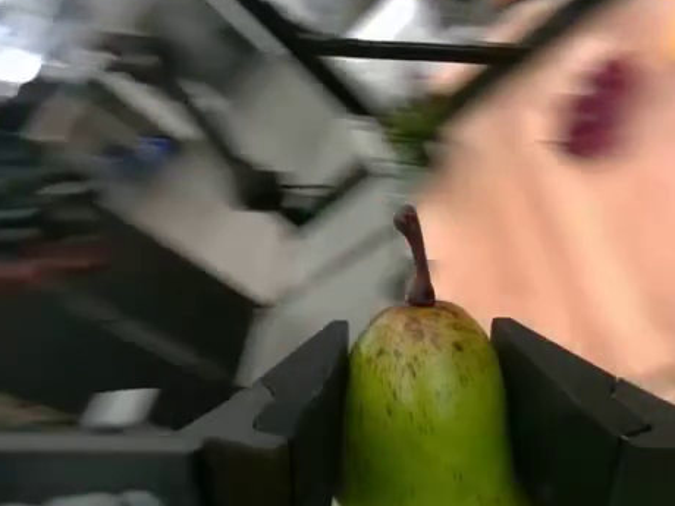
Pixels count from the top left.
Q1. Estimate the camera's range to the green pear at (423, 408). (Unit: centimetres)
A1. About 8.1 centimetres.

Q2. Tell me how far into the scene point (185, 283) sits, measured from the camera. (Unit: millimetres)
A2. About 2448 millimetres.

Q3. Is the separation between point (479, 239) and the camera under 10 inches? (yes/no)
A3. No.

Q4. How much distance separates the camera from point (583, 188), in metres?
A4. About 0.459 metres.

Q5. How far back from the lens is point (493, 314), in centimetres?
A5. About 45.7 centimetres.

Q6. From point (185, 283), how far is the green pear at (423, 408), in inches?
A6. About 98.2 inches.

